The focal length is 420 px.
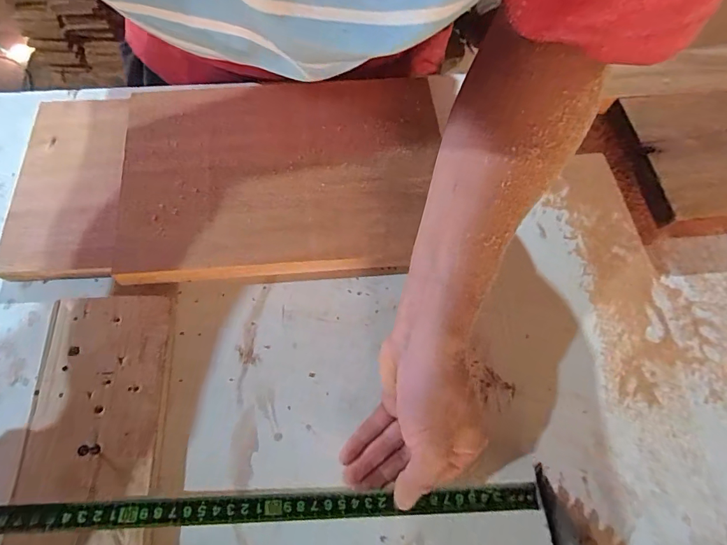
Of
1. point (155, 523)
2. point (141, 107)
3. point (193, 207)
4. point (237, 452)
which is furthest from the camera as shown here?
point (141, 107)

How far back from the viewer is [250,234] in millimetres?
357

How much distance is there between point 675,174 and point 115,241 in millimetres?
527

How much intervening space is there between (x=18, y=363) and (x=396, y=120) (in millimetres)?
420

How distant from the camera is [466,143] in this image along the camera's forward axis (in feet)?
1.01

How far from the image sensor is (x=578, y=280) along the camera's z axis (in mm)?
423

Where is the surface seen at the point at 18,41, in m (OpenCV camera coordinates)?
(-1.290, -0.867, 1.421)

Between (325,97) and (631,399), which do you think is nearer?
(631,399)

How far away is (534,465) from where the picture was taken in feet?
1.16

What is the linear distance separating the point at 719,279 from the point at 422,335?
0.34m

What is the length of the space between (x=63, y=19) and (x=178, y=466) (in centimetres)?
157.1

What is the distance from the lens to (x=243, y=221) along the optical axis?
1.187 ft

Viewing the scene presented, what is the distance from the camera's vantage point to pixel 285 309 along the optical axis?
1.254ft

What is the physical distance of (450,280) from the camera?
0.29 m

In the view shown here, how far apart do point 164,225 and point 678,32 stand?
15.01 inches

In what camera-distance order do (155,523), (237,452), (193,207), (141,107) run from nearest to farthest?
(155,523) < (237,452) < (193,207) < (141,107)

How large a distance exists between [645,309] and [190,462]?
0.43m

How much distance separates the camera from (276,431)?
0.34m

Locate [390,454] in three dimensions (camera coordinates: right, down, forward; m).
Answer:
(0.019, 0.141, 0.325)

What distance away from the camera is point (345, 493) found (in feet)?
1.01

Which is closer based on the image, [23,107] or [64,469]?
[64,469]

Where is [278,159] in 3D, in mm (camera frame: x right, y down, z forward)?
(-82, -108, 390)

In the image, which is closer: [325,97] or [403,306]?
[403,306]
